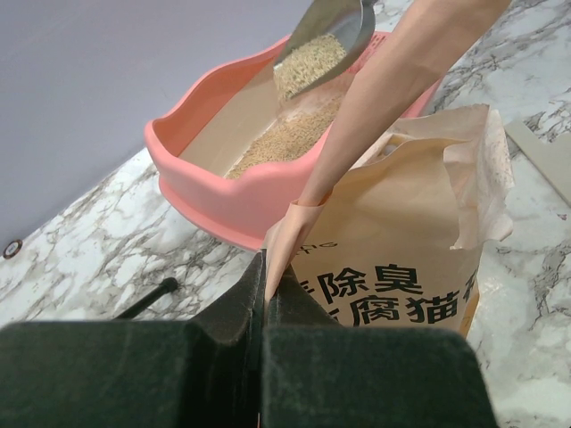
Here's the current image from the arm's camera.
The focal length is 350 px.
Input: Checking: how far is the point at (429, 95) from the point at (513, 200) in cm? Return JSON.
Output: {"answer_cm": 14.7}
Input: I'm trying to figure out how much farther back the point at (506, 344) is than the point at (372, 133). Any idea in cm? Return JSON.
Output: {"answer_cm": 22.0}
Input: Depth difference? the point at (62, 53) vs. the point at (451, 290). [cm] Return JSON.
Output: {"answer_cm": 37.5}
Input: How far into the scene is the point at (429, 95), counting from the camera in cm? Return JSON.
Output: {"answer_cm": 39.0}
